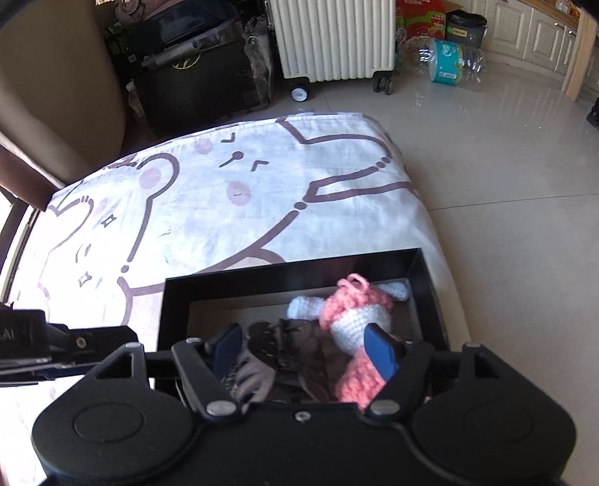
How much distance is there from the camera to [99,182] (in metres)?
0.404

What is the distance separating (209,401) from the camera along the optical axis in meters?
0.057

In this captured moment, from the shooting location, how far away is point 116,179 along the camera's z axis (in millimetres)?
396

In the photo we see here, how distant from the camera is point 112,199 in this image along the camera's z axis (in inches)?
14.75

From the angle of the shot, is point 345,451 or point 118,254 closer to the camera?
point 345,451

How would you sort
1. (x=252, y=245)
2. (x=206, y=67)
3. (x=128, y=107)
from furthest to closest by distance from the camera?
(x=128, y=107)
(x=206, y=67)
(x=252, y=245)

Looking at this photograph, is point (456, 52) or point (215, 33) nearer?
point (215, 33)

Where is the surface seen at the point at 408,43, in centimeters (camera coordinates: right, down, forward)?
(39.4, -82.8, 77.0)

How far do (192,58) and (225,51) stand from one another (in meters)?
0.094

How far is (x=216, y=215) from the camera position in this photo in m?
0.319

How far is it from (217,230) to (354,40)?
27.50 inches

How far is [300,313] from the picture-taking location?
22.1cm

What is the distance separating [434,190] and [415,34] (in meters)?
0.787

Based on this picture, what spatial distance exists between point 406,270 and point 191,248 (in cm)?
22.7

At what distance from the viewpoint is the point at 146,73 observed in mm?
574

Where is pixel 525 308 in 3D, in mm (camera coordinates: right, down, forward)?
(395, 88, 381)

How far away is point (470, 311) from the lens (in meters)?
0.398
